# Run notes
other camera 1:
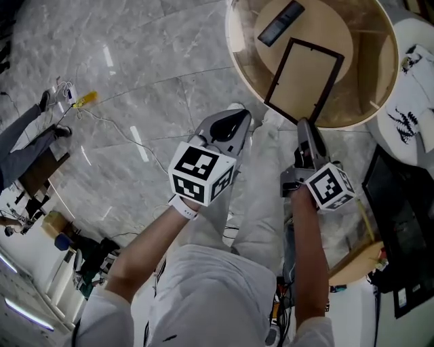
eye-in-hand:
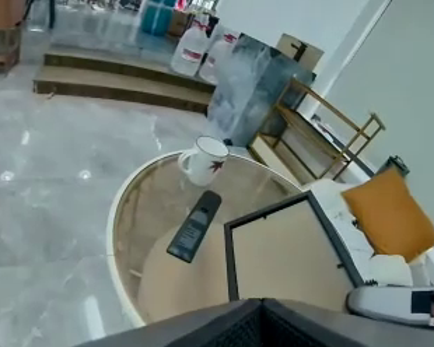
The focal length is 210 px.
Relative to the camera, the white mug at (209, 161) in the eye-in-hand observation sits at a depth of 44.9 cm.
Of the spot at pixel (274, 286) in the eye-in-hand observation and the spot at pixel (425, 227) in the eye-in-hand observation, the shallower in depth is the spot at pixel (274, 286) in the eye-in-hand observation.
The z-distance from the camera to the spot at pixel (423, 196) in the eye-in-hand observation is 105.1 cm.
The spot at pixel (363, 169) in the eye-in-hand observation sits 149.1 cm from the camera.
